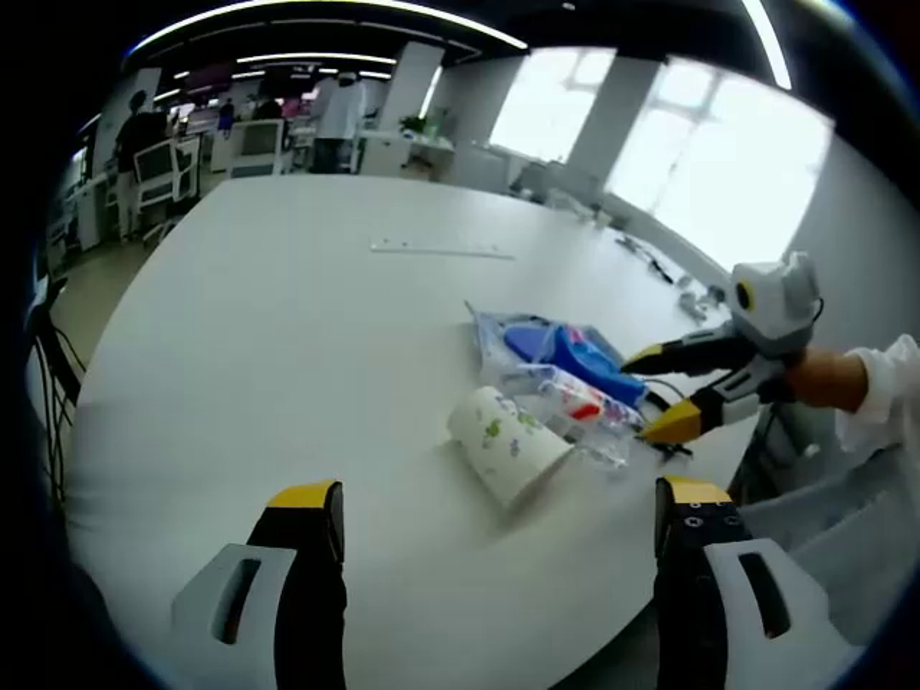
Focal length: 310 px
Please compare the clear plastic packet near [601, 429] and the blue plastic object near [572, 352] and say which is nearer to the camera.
the clear plastic packet
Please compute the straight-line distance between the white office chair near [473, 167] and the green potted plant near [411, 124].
172.2 cm
